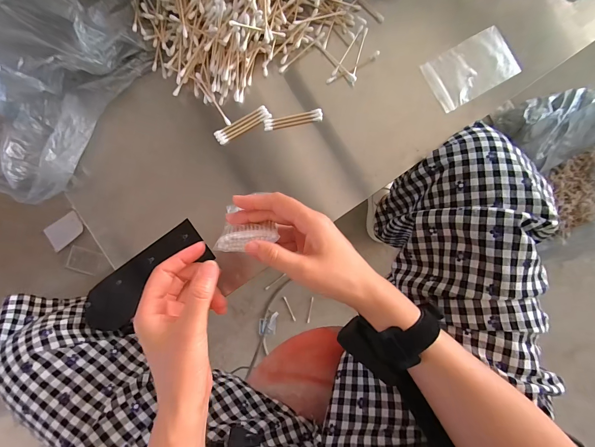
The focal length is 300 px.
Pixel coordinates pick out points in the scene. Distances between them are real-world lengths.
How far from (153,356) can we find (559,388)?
37.9 centimetres

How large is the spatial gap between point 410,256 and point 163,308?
271 millimetres

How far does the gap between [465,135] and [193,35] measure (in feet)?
1.099

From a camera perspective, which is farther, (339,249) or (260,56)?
(260,56)

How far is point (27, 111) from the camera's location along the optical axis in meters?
0.343

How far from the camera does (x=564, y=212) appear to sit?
2.460 feet

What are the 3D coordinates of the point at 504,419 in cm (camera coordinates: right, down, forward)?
(16.4, 15.6, 23.6)

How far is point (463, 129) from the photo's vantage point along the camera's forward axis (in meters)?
0.356

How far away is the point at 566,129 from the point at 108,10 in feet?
3.137

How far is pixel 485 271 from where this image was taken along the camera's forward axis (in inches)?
11.50

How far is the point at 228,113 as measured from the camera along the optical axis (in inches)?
14.82

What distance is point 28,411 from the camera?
0.318 metres

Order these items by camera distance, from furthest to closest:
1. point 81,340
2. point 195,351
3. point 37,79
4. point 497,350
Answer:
1. point 81,340
2. point 37,79
3. point 497,350
4. point 195,351

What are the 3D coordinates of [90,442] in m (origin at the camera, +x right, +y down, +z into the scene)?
(-0.212, 0.224, 0.304)

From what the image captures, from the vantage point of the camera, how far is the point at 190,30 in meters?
0.345

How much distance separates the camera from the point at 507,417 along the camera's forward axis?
23.5 cm

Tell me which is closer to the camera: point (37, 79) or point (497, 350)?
point (497, 350)

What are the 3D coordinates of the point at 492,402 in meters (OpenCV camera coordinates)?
(0.158, 0.146, 0.241)

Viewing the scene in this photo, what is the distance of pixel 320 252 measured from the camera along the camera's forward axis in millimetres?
250

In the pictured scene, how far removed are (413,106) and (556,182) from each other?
0.636 m

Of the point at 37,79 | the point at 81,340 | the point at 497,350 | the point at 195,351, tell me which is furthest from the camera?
the point at 81,340

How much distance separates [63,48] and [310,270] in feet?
1.247

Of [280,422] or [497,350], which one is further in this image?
[280,422]
